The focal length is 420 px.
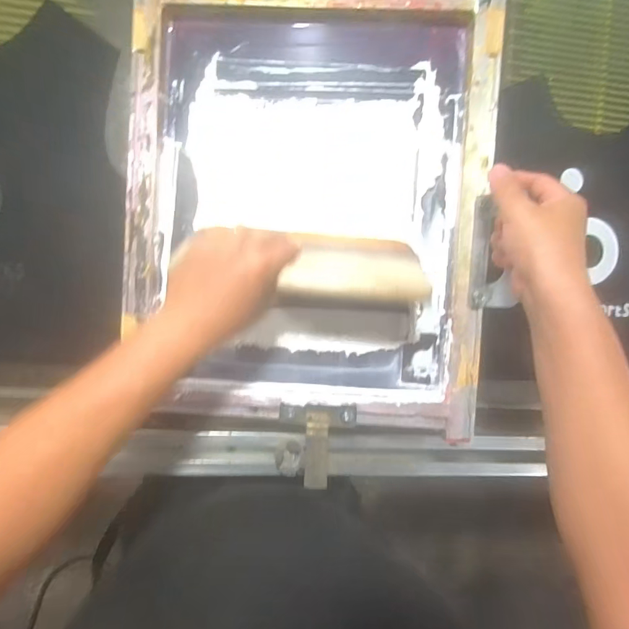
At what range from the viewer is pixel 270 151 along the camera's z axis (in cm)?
48.7

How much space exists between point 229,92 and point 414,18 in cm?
21.8

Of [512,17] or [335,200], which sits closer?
[335,200]

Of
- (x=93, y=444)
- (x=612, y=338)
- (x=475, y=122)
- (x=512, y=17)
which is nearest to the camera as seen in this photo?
(x=93, y=444)

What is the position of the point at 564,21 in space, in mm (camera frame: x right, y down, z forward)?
(333, -391, 589)

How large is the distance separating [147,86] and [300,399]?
0.386 meters

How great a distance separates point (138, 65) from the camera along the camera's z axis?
18.03 inches

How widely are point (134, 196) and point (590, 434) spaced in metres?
0.485

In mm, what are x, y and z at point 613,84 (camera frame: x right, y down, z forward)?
(406, -313, 601)

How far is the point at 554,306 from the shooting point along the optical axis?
0.349 meters

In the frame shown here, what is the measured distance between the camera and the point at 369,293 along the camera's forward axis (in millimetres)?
385

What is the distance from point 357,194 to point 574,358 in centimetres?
27.9

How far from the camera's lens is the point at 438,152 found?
48.0 cm

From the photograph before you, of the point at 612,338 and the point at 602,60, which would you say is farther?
the point at 602,60

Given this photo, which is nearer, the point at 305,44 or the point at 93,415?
the point at 93,415

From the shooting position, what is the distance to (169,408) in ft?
1.483

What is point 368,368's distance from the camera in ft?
1.607

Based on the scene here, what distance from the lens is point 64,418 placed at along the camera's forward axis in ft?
0.891

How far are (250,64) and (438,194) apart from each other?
0.263 meters

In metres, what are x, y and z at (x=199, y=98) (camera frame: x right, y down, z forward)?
(-0.134, -0.250, 0.481)

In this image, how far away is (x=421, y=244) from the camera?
487mm

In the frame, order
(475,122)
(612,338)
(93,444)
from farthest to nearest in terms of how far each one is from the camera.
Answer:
(475,122)
(612,338)
(93,444)

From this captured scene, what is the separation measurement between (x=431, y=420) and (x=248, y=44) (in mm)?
474
